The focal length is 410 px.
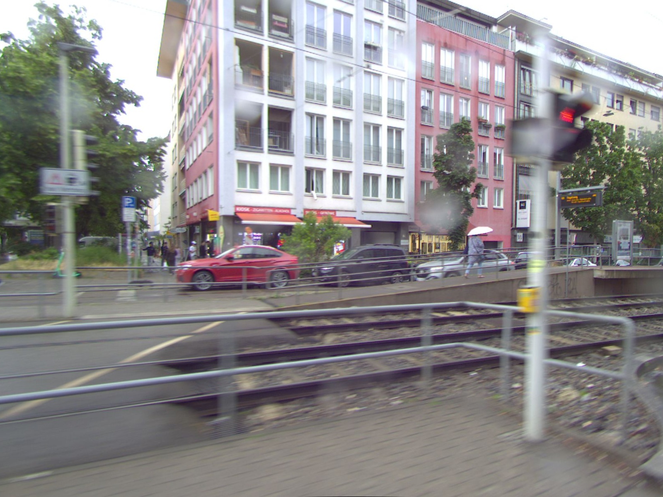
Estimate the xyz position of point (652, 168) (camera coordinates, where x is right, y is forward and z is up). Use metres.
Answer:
(26.93, 32.61, 6.48)

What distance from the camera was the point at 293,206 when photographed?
22413mm

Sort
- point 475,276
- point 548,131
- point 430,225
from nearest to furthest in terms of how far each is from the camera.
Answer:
point 548,131
point 475,276
point 430,225

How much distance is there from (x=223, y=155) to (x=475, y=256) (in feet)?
43.4

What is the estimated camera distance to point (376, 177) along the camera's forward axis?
83.4ft

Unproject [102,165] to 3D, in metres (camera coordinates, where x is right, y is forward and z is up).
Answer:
(-12.70, 23.64, 4.44)

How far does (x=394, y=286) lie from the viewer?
39.7ft

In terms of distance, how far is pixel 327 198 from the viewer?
2347 cm

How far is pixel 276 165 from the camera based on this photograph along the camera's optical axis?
22.8 m

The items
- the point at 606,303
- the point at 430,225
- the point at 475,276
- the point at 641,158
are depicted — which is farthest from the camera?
the point at 641,158

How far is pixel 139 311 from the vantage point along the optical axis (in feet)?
29.1

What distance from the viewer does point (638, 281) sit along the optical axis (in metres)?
17.9

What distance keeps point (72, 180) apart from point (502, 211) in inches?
1115

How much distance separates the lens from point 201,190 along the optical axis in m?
25.9

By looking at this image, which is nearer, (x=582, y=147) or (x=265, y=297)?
(x=582, y=147)

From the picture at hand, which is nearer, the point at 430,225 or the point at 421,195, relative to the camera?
the point at 430,225

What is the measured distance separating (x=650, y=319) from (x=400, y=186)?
1724 cm

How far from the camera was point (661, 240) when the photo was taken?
3994 centimetres

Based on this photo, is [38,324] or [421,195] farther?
[421,195]

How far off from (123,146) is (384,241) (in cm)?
1600

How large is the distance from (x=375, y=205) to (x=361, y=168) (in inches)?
91.4

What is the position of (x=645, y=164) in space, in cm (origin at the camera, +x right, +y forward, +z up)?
(2617, 3248, 677)

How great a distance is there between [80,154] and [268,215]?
9.48 metres
